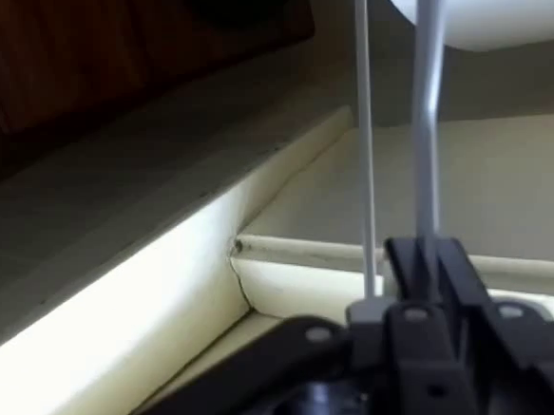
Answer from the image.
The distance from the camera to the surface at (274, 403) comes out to 0.104 m.
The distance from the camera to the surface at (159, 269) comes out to 0.462 m.
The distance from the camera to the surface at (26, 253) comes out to 0.591 m.
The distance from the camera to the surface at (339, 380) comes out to 0.119 m.
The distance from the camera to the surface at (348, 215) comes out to 0.454 m.
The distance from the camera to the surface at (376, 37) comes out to 0.851 m.
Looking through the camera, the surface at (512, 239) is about 0.353 m away.
